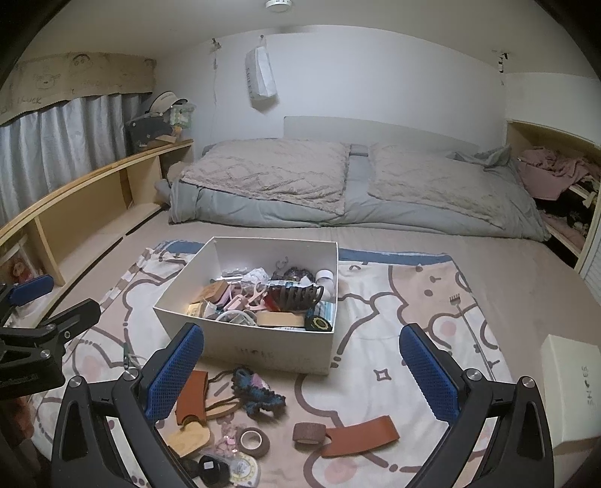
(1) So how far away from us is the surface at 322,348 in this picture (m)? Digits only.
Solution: 0.317
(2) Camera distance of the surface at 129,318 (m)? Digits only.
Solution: 0.426
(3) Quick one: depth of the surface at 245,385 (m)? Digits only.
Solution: 0.303
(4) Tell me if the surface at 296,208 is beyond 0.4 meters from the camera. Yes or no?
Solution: Yes
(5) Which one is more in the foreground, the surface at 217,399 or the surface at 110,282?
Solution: surface at 217,399
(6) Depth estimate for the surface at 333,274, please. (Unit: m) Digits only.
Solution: 0.554
